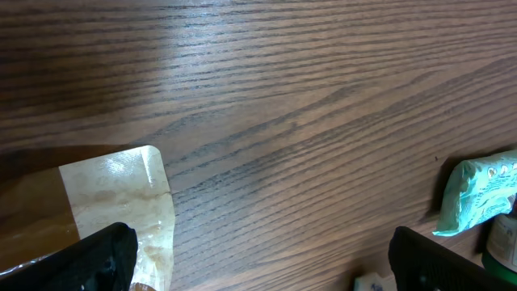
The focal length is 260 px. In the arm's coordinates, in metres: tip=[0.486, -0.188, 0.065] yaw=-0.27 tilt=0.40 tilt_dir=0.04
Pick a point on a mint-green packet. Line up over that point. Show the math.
Mint-green packet: at (481, 184)
Spot straight below the gripper: (214, 166)
Gap right in the image ≈ 0.227 m
Gap up in the image ≈ -0.042 m
Image right, in the arm's axes = (cos(yaw), sin(yaw)) = (cos(-0.27), sin(-0.27)) = (0.964, -0.267)
Image up, in the arm's axes = (-sin(yaw), cos(yaw)) = (0.267, 0.964)
Move = gap right × image right + gap up × image up = 0.227 × (0.964, -0.267) + (-0.042) × (0.267, 0.964) = (0.208, -0.101) m
Goal = tip + move = (0.486, -0.188) + (0.208, -0.101) = (0.694, -0.289) m
Distance to move = √(0.208² + (-0.101)²) = 0.231 m
Lined up before the move (within 0.02 m)? 0.231 ≥ 0.02, so no
